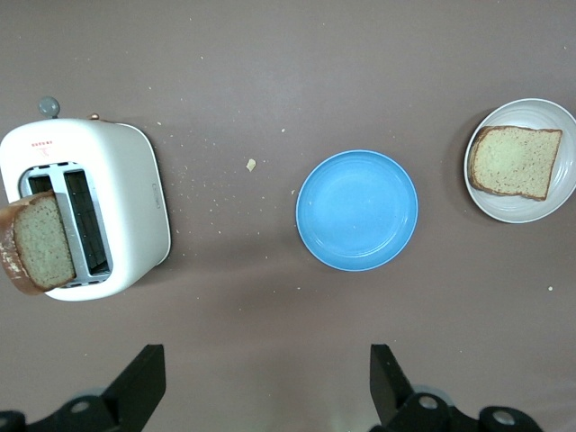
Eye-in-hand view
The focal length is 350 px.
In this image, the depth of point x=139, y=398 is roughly 0.125 metres.
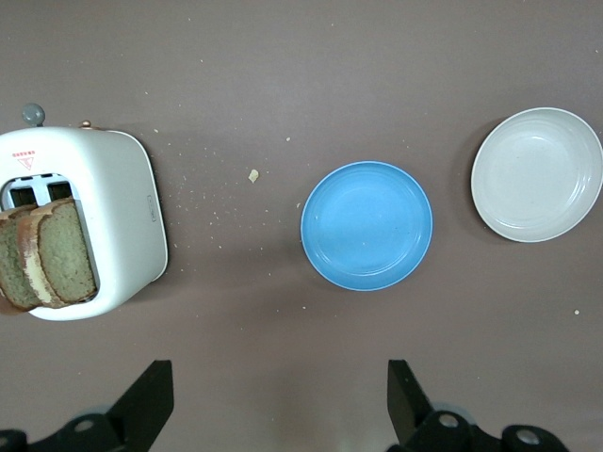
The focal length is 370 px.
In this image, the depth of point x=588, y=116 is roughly 0.539 metres.
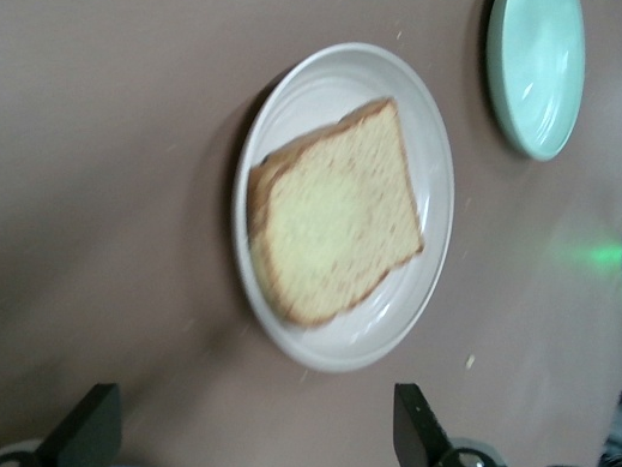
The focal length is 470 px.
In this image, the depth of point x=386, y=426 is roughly 0.376 metres.
